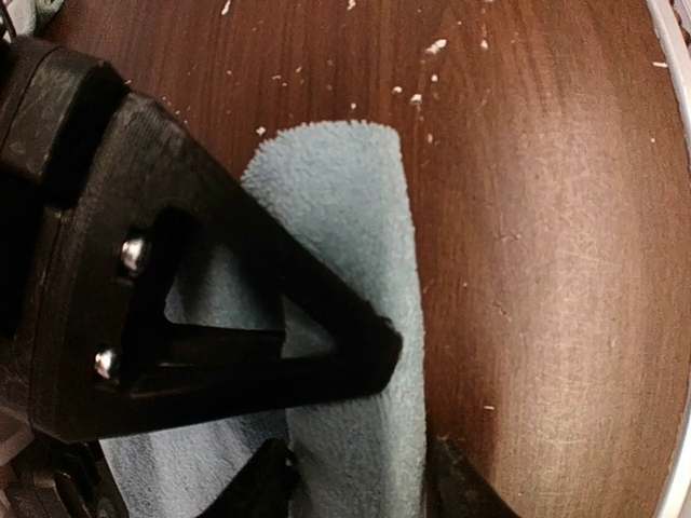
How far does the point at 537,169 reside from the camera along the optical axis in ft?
0.328

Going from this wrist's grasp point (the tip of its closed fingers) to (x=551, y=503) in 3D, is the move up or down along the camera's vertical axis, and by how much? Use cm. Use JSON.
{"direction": "down", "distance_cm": 2.9}

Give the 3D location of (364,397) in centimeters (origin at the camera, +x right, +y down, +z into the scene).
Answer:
(0.2, 3.3, 8.9)

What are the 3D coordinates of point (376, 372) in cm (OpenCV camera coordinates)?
(0.5, 2.5, 8.8)

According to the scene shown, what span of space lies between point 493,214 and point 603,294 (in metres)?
0.043

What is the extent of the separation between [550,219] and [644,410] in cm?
7.3

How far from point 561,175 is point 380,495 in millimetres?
108

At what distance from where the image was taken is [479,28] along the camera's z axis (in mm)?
104

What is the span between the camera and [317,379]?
79 millimetres

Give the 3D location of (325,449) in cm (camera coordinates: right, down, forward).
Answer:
(-0.8, 4.8, 9.0)

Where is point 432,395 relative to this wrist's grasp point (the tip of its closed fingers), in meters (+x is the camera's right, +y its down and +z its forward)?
(0.024, -0.013, 0.016)

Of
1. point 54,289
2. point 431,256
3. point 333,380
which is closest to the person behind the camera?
point 54,289

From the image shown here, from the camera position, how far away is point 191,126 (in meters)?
0.136

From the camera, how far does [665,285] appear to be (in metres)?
0.088

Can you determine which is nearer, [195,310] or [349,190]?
[349,190]

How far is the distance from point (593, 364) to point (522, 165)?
0.218 feet

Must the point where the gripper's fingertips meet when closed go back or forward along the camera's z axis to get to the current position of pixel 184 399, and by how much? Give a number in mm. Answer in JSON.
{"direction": "back", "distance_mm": 31}

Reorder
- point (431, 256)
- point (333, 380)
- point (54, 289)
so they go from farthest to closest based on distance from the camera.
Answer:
1. point (431, 256)
2. point (333, 380)
3. point (54, 289)

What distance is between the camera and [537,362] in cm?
10.0

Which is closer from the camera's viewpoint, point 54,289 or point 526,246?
point 54,289

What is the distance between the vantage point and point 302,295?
0.073 m

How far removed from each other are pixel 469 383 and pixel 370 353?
0.135ft

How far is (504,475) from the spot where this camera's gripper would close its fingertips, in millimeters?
53

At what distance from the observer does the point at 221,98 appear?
5.19 inches

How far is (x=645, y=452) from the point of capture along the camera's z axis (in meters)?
0.088

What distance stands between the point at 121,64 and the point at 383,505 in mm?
240

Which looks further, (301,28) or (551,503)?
(301,28)
